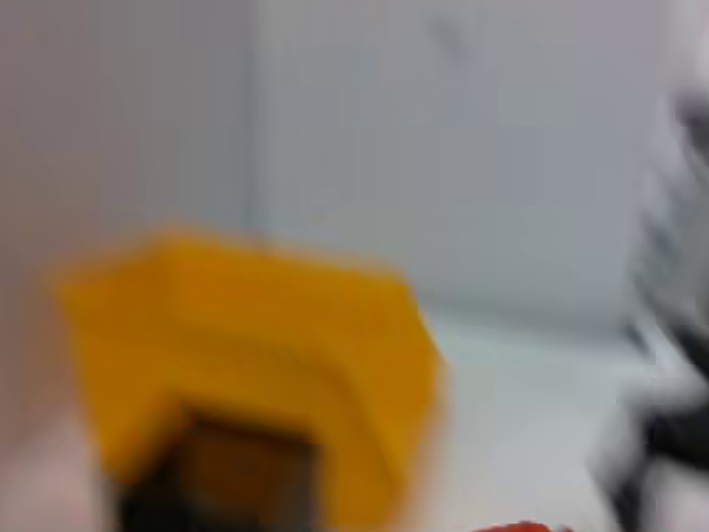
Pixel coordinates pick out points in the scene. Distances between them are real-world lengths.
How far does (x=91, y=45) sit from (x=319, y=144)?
1.062 ft

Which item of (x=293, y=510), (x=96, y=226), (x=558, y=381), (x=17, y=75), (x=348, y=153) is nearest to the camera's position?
(x=293, y=510)

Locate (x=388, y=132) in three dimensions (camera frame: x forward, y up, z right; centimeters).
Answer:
(79.6, 14.1, 3.6)

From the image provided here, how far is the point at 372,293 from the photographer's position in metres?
0.529

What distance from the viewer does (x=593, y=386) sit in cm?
66.8

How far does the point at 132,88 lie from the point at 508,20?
0.375 metres

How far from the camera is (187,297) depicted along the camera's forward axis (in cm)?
57.2

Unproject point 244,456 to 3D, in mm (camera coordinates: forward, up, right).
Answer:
(354, -90, -52)

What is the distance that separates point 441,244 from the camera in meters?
0.820

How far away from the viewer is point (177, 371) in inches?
17.57

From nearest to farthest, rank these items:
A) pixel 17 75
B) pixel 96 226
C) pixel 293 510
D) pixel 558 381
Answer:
pixel 293 510, pixel 17 75, pixel 96 226, pixel 558 381

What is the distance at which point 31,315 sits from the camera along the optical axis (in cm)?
49.3

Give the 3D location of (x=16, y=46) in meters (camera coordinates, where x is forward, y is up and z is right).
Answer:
(0.453, 0.132, -0.203)

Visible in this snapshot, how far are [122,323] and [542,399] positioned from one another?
0.359 metres

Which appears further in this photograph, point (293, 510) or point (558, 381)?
point (558, 381)

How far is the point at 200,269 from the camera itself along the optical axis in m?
0.564

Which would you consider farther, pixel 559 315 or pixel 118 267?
pixel 559 315

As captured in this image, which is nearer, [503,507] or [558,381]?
[503,507]

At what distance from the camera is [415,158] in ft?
2.622

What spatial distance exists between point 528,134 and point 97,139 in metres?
0.430

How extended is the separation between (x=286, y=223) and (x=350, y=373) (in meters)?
0.457

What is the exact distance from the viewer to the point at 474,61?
0.761 metres

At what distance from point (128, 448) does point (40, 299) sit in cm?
11.5
